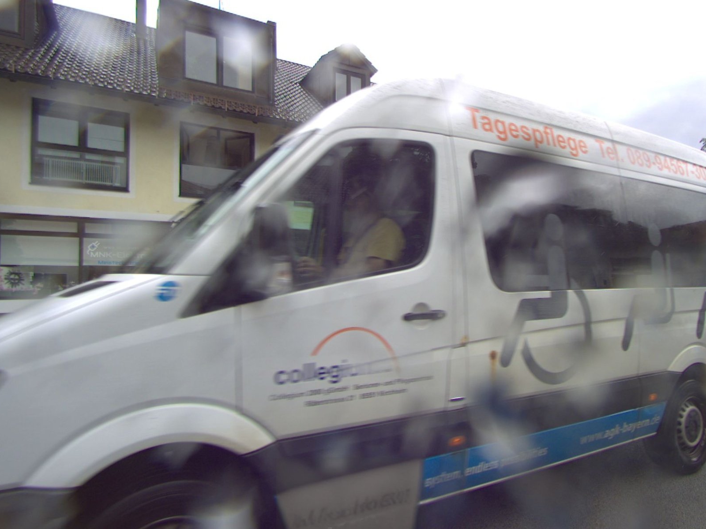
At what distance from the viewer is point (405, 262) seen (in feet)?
6.70

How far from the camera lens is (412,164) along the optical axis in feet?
7.48

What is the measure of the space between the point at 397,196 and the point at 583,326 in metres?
1.46

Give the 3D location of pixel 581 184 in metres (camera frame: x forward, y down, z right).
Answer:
(2.60, -0.47, 1.40)

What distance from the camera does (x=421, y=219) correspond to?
2.17 metres

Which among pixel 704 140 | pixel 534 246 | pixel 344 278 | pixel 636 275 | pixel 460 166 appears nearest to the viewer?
pixel 344 278

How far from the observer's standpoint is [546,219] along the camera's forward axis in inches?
102

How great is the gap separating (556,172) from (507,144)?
0.36m

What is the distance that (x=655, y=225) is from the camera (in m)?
3.17

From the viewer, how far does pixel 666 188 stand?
3291 millimetres

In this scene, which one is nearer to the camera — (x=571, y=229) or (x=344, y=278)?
(x=344, y=278)

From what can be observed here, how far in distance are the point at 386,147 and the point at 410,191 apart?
0.88 m

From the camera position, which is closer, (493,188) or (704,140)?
(493,188)

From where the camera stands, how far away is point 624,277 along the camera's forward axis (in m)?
2.88

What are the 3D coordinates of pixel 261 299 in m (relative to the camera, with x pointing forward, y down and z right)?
(2.00, 0.15, -0.41)

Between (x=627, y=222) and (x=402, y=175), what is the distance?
81.2 inches

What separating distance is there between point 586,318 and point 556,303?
0.26m

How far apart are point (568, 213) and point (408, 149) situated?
1024 millimetres

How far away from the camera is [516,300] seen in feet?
7.91

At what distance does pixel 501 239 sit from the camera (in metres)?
2.48

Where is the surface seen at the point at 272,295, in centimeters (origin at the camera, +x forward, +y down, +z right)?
(196, 13, -36)

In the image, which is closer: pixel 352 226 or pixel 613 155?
pixel 352 226

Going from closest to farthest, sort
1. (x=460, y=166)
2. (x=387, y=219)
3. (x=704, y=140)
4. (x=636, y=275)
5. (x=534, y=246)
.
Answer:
(x=387, y=219), (x=460, y=166), (x=534, y=246), (x=636, y=275), (x=704, y=140)
